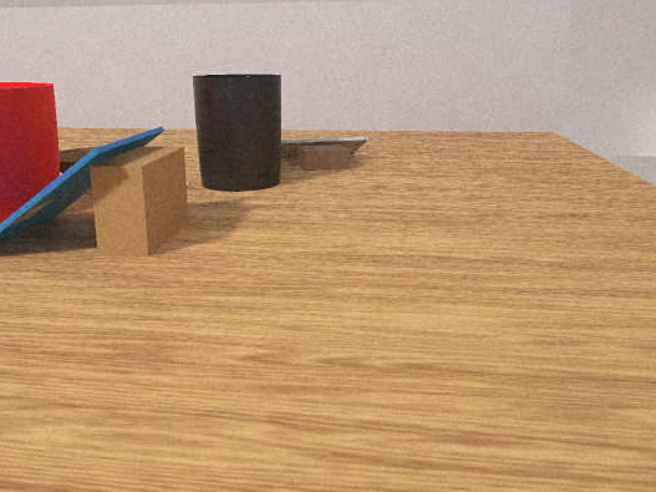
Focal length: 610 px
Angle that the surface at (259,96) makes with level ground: 90°
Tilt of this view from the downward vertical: 72°
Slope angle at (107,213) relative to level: 90°
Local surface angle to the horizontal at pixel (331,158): 90°
